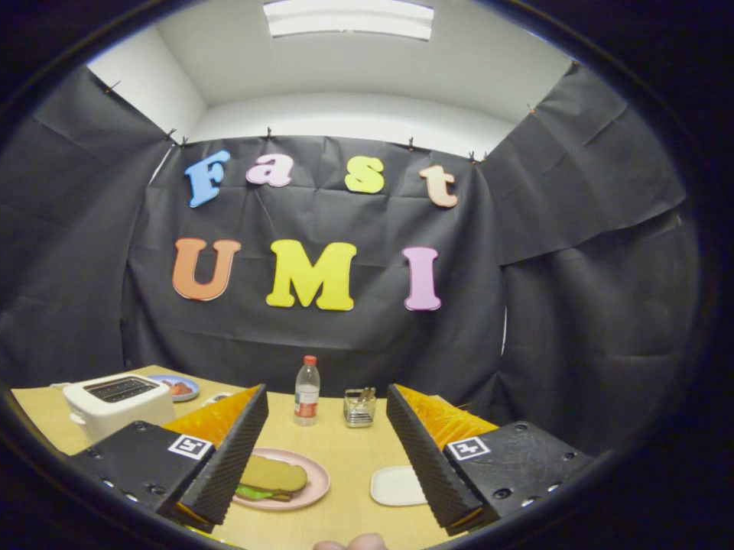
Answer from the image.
* **d(the blue plate located at (181, 388), the red cap located at (310, 360)):** 469 millimetres
* **camera-nearest of the spot at pixel (450, 157) and the blue plate located at (181, 388):** The blue plate located at (181, 388)
* **range to the red cap located at (310, 360):** 560 millimetres
* **camera-to-spot at pixel (354, 324) distance:** 960 millimetres
* **the spot at pixel (482, 153) camera distance:** 1252 millimetres
* **nearest to cam (the spot at pixel (486, 127)|the spot at pixel (246, 321)):** The spot at pixel (246, 321)
* **line length the spot at pixel (531, 378) to the spot at pixel (440, 139):** 1518 millimetres
